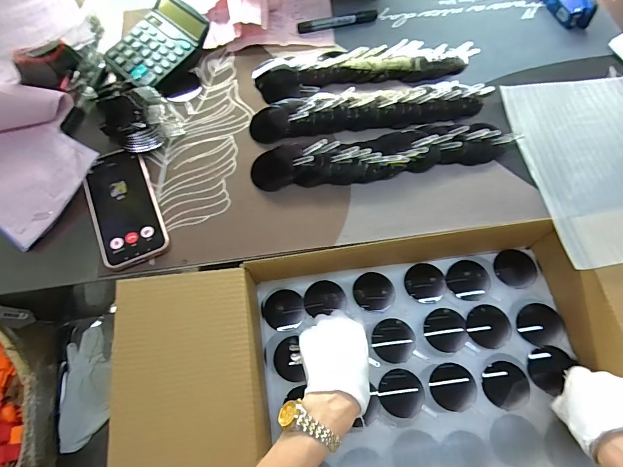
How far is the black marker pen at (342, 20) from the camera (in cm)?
58.6
